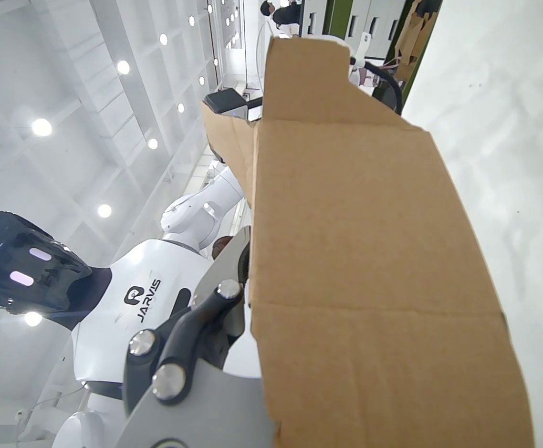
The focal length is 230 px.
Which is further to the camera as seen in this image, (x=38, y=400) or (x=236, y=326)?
(x=38, y=400)

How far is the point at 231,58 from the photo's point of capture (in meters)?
6.35

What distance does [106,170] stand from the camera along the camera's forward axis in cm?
420.2

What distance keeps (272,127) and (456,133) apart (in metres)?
0.41

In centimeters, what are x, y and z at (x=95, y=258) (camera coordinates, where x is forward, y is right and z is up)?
(403.4, -335.5, -65.2)

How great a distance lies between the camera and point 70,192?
3646mm

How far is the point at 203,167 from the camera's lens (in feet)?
20.69

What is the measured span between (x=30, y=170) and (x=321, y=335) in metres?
4.83

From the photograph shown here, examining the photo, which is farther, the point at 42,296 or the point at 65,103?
the point at 65,103

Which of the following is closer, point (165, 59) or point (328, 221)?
point (328, 221)

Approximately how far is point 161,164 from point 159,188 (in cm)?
59.2

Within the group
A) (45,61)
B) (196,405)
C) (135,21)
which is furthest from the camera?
(135,21)

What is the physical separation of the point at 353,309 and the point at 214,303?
4.5cm

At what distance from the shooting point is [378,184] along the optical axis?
0.259 ft

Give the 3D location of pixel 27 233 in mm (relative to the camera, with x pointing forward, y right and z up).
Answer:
(373, -453, -18)

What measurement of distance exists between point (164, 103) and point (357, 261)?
6315 mm

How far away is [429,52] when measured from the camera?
0.43 m

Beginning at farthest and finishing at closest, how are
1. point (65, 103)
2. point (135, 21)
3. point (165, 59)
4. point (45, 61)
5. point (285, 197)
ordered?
1. point (165, 59)
2. point (135, 21)
3. point (65, 103)
4. point (45, 61)
5. point (285, 197)

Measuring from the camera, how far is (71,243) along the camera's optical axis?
3.64 m

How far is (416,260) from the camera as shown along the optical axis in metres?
0.07

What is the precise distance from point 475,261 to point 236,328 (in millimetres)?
82

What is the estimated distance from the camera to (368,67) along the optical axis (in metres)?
0.23

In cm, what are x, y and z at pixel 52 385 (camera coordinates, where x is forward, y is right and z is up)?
(342.0, -384.2, -284.0)
